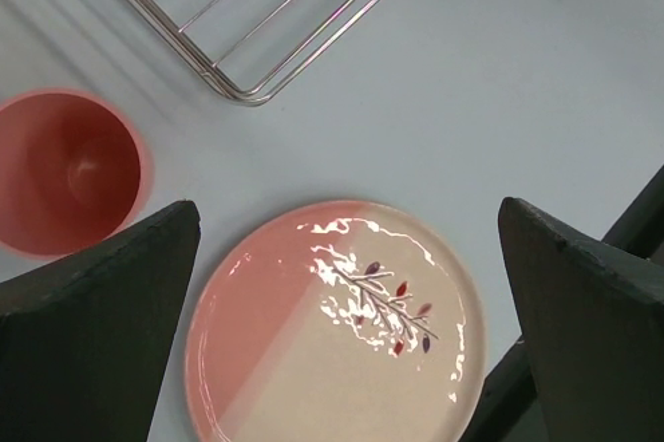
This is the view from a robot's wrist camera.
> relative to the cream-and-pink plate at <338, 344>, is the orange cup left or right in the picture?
Left
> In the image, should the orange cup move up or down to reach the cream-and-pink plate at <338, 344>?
Down
